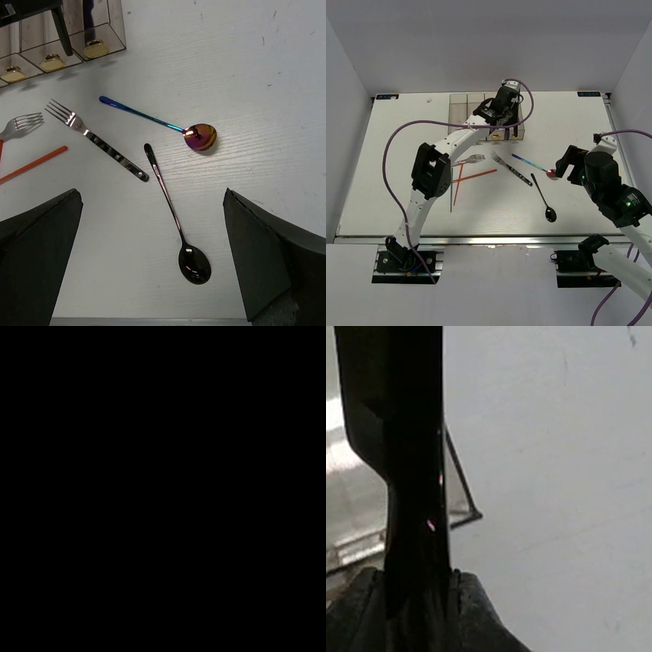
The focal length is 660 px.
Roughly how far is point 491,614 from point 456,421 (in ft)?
0.601

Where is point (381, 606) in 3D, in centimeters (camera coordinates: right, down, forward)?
(-2.0, 2.2, 12.2)

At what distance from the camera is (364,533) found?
0.272 m

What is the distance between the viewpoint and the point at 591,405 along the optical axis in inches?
12.26

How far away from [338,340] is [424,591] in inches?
2.27

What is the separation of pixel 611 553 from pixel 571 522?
0.99 inches

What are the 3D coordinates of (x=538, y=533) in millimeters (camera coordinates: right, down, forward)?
(22, 20, 300)

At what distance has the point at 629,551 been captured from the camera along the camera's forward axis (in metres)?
0.315

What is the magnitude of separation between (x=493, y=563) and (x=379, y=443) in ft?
0.573

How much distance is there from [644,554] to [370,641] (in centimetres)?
23.4

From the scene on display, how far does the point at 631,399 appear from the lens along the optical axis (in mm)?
319

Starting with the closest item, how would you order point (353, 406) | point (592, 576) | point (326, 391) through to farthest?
point (353, 406) → point (326, 391) → point (592, 576)

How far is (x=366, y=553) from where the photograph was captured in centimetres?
27.2

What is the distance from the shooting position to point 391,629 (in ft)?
0.496

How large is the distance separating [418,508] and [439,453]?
13 mm

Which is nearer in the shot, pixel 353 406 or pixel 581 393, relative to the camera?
pixel 353 406

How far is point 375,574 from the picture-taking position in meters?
0.137

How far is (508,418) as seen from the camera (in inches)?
11.70

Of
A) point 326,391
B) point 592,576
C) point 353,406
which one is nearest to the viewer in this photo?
point 353,406

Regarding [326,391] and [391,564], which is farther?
[326,391]

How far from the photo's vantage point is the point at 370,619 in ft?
0.359

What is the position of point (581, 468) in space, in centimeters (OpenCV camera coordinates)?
(4.3, -0.9, 30.8)
